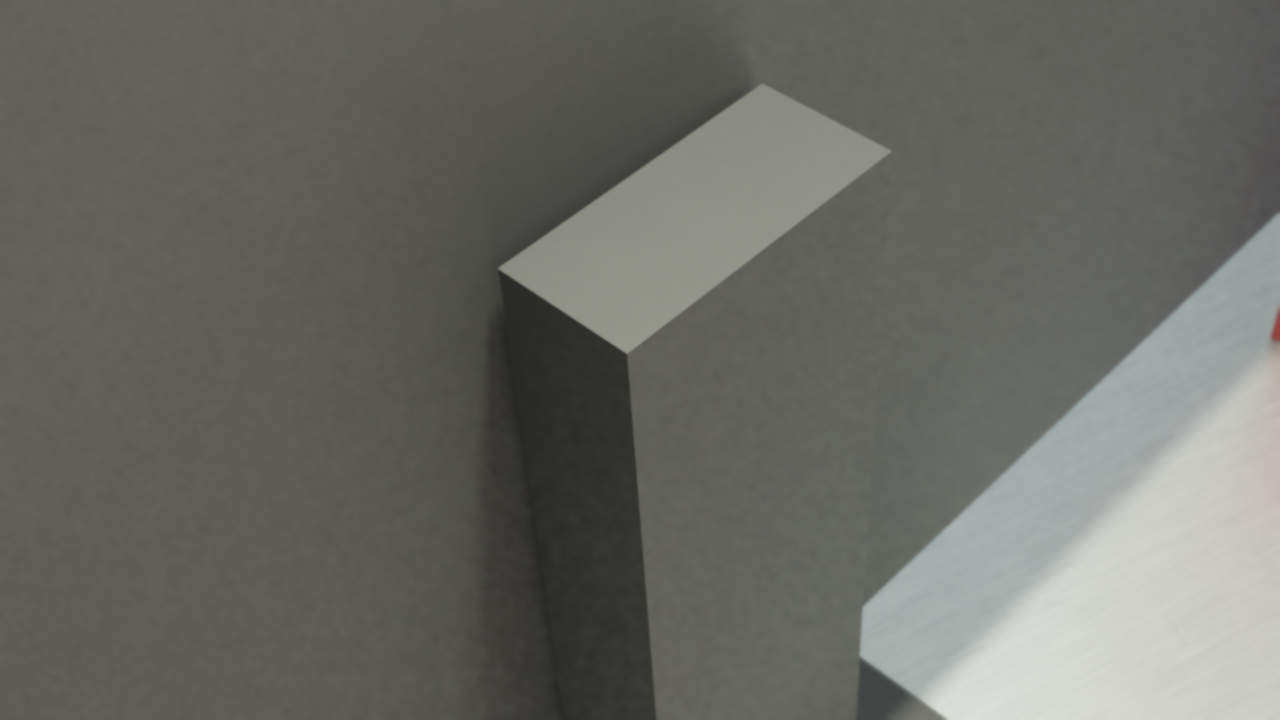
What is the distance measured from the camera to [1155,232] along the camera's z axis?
43.5 centimetres

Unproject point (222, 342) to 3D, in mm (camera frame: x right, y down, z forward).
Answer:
(-50, -2, 216)

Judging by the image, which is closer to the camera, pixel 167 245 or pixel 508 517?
pixel 167 245

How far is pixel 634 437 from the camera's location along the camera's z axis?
24.6cm

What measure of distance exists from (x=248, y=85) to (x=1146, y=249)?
0.29 metres

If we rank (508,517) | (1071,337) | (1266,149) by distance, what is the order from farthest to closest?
(1266,149) → (1071,337) → (508,517)

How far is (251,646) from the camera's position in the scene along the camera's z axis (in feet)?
0.82

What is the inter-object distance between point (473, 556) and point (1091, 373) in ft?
0.73

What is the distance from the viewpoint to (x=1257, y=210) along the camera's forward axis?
0.48 metres

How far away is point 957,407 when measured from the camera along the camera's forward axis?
396 millimetres

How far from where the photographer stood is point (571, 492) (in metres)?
0.27

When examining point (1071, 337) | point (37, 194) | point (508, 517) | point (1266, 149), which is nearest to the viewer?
point (37, 194)

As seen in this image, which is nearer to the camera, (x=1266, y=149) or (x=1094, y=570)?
(x=1266, y=149)

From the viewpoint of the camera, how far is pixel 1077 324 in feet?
1.40

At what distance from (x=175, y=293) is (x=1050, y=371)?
268mm

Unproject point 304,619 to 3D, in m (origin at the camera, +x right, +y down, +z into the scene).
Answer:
(-0.048, 0.037, 0.256)

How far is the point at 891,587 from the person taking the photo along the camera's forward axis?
1.809 feet

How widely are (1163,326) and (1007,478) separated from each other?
0.303 feet

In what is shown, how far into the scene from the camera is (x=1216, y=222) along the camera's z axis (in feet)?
1.52

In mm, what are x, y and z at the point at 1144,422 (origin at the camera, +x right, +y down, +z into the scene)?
(167, 21, 593)

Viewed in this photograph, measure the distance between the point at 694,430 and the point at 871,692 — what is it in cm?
27.6

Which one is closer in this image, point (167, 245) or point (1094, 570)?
point (167, 245)

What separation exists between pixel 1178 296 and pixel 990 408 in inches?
3.53
